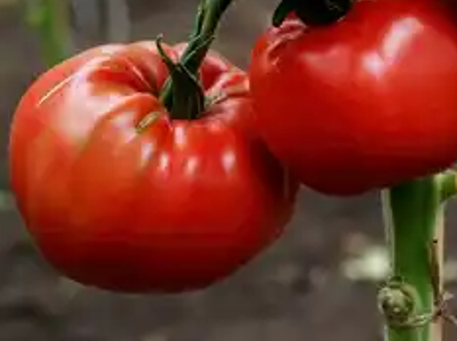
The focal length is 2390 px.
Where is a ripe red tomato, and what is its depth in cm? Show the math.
Pixel: (144, 173)
Edges: (12, 124), (283, 228)
Apparent size = √((283 - 12)² + (228 - 124)²) = 290 px
Actual size ≈ 9.8 cm
Distance from the camera = focal length · actual size / apparent size = 2390 · 9.8 / 290 = 80.8 cm
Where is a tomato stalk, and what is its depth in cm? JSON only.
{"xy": [195, 53], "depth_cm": 81.1}
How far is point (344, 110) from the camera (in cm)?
76.7
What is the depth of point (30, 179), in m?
0.812
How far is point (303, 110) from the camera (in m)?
0.770
